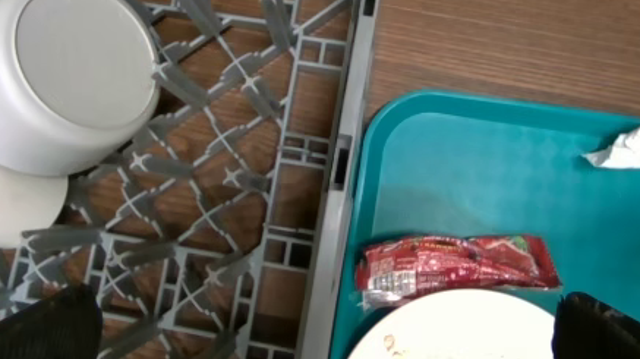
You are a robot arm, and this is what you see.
If the white cup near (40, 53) is towed to the left on screen, is it being pulled toward the red wrapper?
no
After a left-right flip of the picture, where would the white cup sit relative to the red wrapper: right or left?
right
